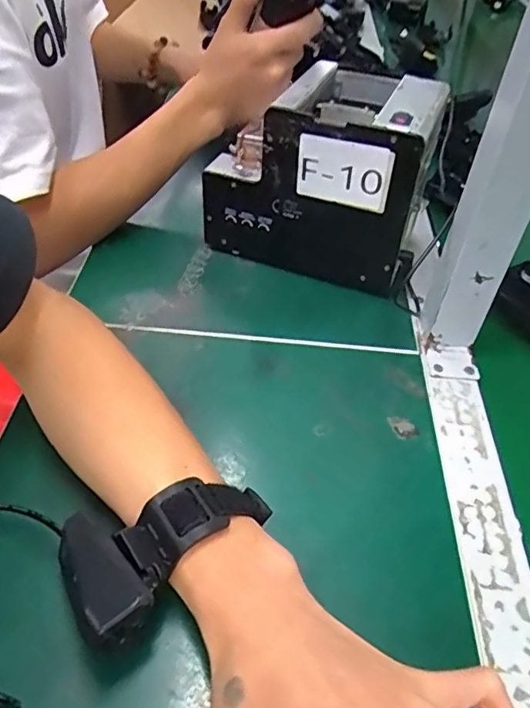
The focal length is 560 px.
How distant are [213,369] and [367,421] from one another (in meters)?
0.127

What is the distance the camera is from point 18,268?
0.316 meters

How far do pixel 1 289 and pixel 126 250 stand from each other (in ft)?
0.754

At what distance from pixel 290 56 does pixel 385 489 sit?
391 mm

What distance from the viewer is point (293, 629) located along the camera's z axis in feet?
0.828

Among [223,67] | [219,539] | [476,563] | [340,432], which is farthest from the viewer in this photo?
[223,67]

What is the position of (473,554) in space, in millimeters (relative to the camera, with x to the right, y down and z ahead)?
(126, 121, 339)

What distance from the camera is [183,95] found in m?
0.573

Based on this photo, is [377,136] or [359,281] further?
[359,281]

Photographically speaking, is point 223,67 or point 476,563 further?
point 223,67

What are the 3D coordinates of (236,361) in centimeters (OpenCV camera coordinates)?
(-2.3, 0.6, 44.7)

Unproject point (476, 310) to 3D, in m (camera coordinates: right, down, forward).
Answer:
(0.165, -0.034, 0.437)

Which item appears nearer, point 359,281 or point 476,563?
point 476,563

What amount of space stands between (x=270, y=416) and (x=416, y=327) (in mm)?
151

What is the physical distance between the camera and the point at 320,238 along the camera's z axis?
491 millimetres

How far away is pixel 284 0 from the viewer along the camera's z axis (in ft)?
1.655

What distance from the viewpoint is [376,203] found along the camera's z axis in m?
0.447

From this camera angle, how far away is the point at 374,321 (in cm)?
48.4

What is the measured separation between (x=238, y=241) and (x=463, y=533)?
1.040ft

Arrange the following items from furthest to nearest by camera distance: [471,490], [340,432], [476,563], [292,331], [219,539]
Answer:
1. [292,331]
2. [340,432]
3. [471,490]
4. [476,563]
5. [219,539]

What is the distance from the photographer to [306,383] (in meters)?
0.434

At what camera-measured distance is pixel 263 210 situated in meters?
0.494

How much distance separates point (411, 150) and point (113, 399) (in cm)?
27.7
